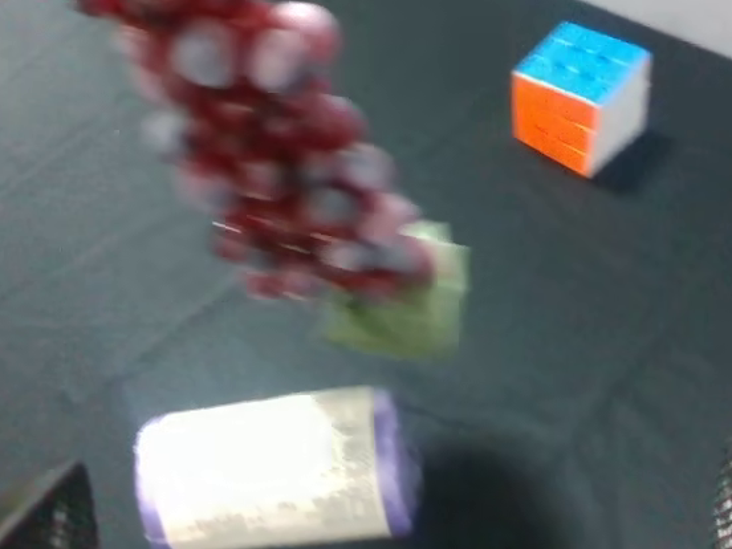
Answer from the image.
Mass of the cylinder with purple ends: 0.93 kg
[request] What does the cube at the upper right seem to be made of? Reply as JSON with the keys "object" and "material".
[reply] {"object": "cube", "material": "plastic"}
[request] Estimate the extra distance from the camera to the spot at pixel (x=399, y=8) compared with the spot at pixel (x=166, y=277).
[reply] 9.8 cm
[request] How much distance separates the camera from the colourful puzzle cube near (x=581, y=93)?
[reply] 42.5 cm
[request] Nearer to camera: the spot at pixel (x=4, y=177), or the spot at pixel (x=446, y=467)?
[reply] the spot at pixel (x=446, y=467)
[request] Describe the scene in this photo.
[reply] A bunch of red grapes, blurred as if by motion, is above a dark, slightly creased surface, with a blurry pale green item at its lower end. A puzzle cube with blue, orange and white faces sits towards the upper right. A whitish cylinder with purple ends lies on its side near the bottom.
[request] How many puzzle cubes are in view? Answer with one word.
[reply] One
[request] Need the camera-distance difference: the spot at pixel (x=142, y=210) minus the spot at pixel (x=686, y=452).
[reply] 15.6 cm
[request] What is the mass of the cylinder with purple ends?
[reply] 0.93 kg
